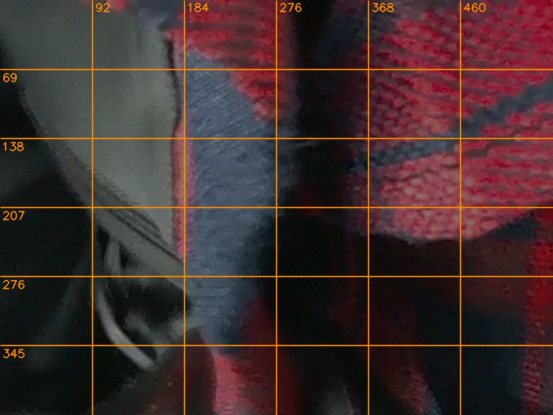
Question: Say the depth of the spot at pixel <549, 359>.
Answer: 4.5 inches

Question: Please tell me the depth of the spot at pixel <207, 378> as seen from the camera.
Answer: 5.0 inches

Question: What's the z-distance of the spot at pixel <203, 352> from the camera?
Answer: 5.0 inches

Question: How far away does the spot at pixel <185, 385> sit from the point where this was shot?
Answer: 4.3 inches

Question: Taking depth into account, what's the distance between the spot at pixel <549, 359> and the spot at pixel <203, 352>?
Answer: 2.2 inches

